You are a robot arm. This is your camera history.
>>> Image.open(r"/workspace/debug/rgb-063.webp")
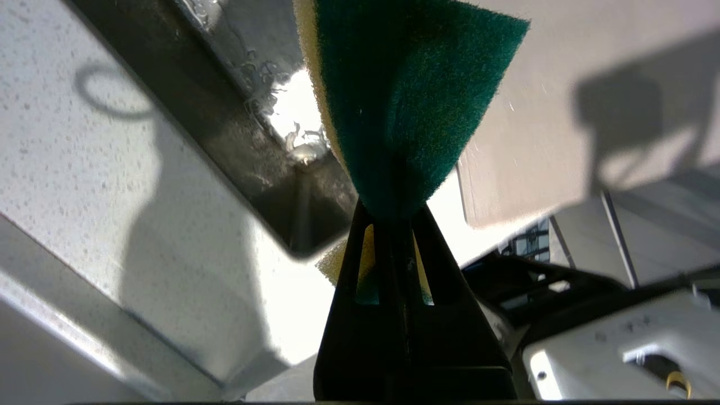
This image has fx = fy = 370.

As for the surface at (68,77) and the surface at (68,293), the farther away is the surface at (68,293).
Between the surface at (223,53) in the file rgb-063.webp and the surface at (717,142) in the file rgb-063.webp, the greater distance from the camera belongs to the surface at (223,53) in the file rgb-063.webp.
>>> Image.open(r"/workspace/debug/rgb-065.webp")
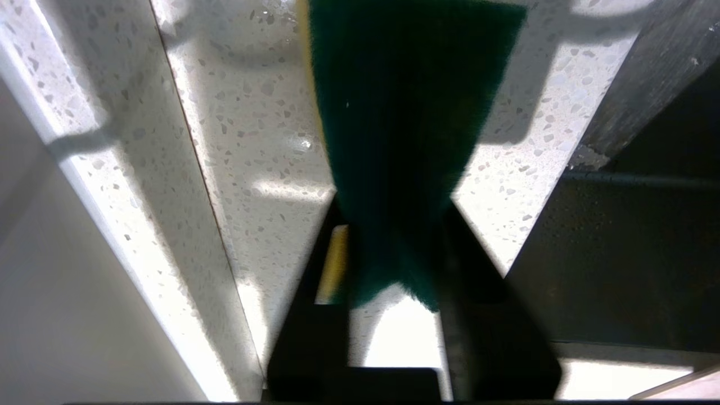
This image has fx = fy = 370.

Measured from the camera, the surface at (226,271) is twenty centimetres away.
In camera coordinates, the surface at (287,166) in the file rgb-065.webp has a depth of sixteen centimetres.
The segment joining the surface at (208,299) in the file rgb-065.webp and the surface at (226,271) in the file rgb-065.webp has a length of three centimetres.
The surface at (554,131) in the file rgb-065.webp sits fourteen centimetres from the camera.
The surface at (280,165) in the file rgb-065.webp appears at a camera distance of sixteen centimetres.
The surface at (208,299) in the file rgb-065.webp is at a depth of eighteen centimetres.
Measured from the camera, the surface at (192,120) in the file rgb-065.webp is fifteen centimetres away.
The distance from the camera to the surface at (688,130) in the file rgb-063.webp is thirty-four centimetres.
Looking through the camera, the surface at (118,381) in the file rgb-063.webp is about thirty-two centimetres away.
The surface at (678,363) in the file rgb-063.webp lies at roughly thirty-five centimetres from the camera.
